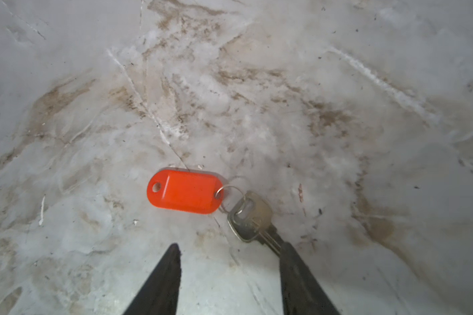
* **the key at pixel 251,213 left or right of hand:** Right
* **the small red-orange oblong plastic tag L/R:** Left
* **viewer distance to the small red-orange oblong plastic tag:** 136 mm
